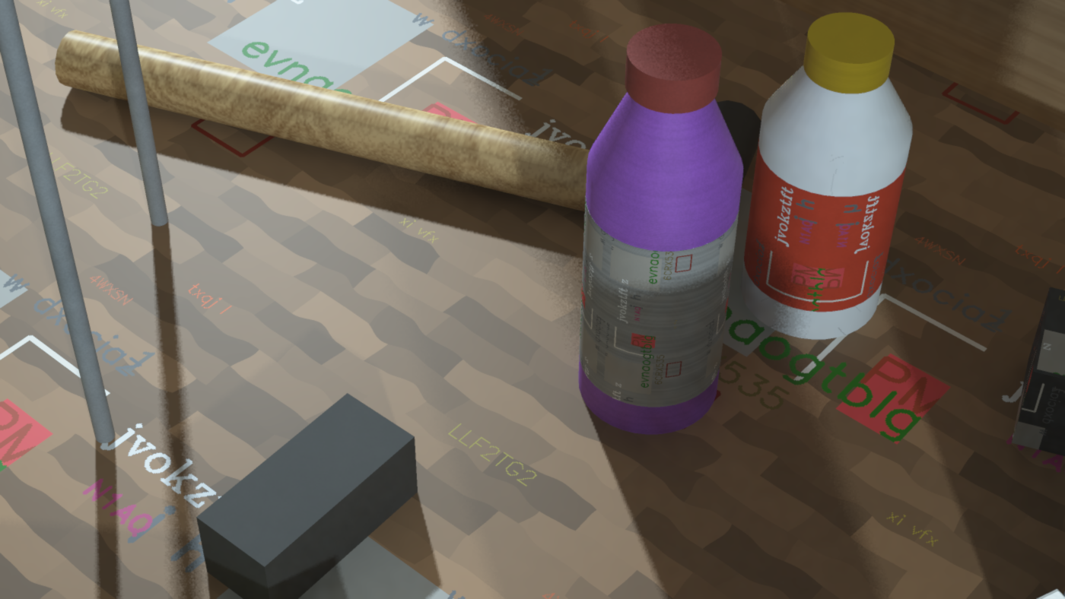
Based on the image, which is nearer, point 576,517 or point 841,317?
point 576,517

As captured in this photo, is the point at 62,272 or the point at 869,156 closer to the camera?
the point at 62,272

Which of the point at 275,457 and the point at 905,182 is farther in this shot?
the point at 905,182

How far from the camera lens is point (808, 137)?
2.056 feet

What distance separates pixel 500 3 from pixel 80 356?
312 millimetres

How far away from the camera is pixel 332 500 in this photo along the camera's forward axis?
23.18 inches

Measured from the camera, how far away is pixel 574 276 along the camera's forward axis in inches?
27.92

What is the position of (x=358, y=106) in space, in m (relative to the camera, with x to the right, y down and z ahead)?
(-0.072, -0.080, 0.744)

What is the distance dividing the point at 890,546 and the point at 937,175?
7.99 inches

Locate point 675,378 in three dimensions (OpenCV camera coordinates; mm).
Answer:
(51, 28, 630)

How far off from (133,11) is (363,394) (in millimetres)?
272

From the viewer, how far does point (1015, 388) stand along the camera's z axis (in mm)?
668

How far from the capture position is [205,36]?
0.820 m

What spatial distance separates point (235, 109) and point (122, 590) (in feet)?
0.780

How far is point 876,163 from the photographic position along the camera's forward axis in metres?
0.627

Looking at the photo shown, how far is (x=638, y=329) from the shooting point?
0.613m

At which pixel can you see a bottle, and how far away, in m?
(827, 184), 0.631 m

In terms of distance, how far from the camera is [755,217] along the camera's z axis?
0.669 meters
